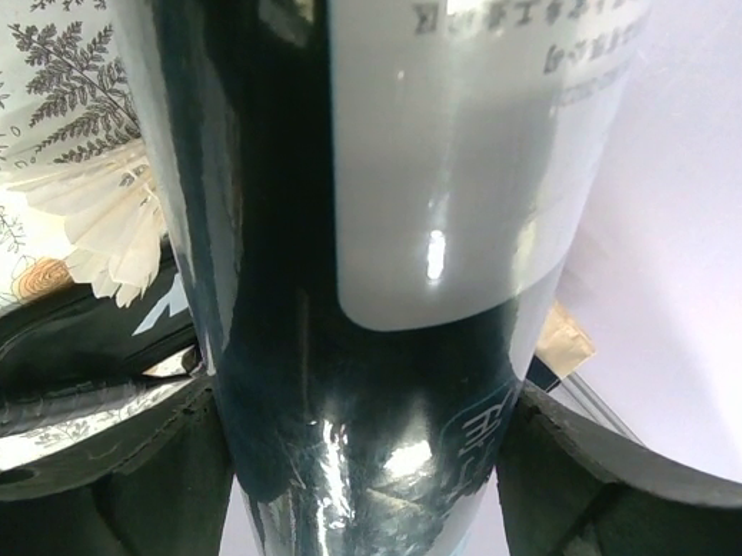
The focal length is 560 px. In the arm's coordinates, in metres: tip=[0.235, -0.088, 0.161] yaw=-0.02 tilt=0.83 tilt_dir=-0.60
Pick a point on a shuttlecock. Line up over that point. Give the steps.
Shuttlecock: at (103, 195)
Going straight down, the gripper lands at: (58, 27)
Error right in the image ≈ -0.025 m (as if seen from straight overhead; perspective puts the point's pixel right of the landing spot)
Error up in the image ≈ -0.036 m
Image right, in the arm's axes = (cos(yaw), sin(yaw)) = (cos(-0.02), sin(-0.02)) = (1.000, -0.020)
Image up, in the arm's axes = (-sin(yaw), cos(yaw)) = (0.020, 1.000)
Move = error right × image right + error up × image up = -0.025 × (1.000, -0.020) + (-0.036) × (0.020, 1.000) = (-0.026, -0.035) m
Target = tip + move = (0.235, -0.088) + (-0.026, -0.035) = (0.209, -0.123) m
Length of the move = √((-0.026)² + (-0.035)²) = 0.044 m
Lined up before moving (within 0.02 m)? 0.044 ≥ 0.02, so no
